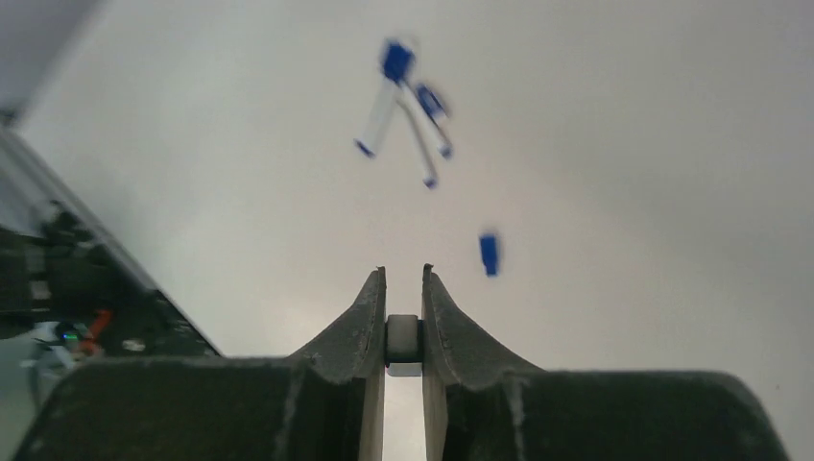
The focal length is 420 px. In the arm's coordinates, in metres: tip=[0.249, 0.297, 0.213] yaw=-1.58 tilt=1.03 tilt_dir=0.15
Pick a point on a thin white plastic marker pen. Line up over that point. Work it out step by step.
Thin white plastic marker pen: pixel (396, 57)
Spot straight below the gripper: (470, 278)
Gap right in the picture ≈ -0.065 m
Gap up in the picture ≈ 0.206 m
Picture right, in the arm's axes = (cos(yaw), sin(yaw)) = (cos(-1.58), sin(-1.58)) = (-0.009, -1.000)
Picture up, in the arm's axes = (-sin(yaw), cos(yaw)) = (1.000, -0.009)
Move = gap right × picture right + gap up × picture up = -0.065 × (-0.009, -1.000) + 0.206 × (1.000, -0.009) = (0.207, 0.063) m
New position = tip + move = (0.249, 0.297) + (0.207, 0.063) = (0.456, 0.360) m
Length of the move = √(0.207² + 0.063²) = 0.216 m
Already lined up (within 0.02 m)? 0.216 ≥ 0.02, so no
